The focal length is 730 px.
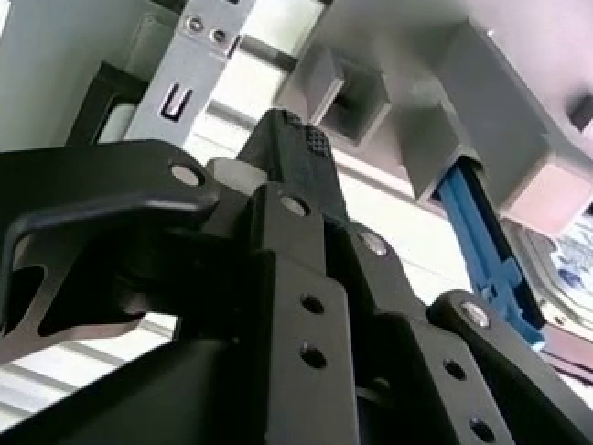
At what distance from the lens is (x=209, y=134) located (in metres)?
0.395

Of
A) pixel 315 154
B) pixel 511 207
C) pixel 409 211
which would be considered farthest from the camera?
pixel 409 211

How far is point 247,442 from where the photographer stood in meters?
0.069

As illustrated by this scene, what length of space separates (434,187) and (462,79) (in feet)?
0.182

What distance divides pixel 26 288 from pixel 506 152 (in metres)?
0.209

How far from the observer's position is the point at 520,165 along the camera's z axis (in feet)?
0.832

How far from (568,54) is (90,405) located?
352 mm

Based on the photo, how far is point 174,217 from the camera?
0.109 meters

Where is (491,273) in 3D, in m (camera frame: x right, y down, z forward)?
(0.078, 0.020, 0.300)

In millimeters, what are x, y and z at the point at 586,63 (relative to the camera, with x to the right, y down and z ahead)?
(145, -80, 374)

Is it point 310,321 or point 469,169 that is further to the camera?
point 469,169

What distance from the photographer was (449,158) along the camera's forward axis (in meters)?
0.358

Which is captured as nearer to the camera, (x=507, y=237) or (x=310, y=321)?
(x=310, y=321)

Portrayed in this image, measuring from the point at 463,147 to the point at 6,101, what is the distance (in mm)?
221

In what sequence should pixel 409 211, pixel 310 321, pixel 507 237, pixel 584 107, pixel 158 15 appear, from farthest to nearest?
pixel 409 211
pixel 584 107
pixel 507 237
pixel 158 15
pixel 310 321

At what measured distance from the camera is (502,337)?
11.8 cm

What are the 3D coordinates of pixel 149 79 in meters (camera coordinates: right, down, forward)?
(-0.043, -0.042, 0.207)

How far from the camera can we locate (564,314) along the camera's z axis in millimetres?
279

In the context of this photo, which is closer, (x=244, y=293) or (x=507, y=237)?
(x=244, y=293)

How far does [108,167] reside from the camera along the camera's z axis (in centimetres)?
10.7

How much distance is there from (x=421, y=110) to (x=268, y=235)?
29.2cm

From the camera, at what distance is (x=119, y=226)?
4.08 inches
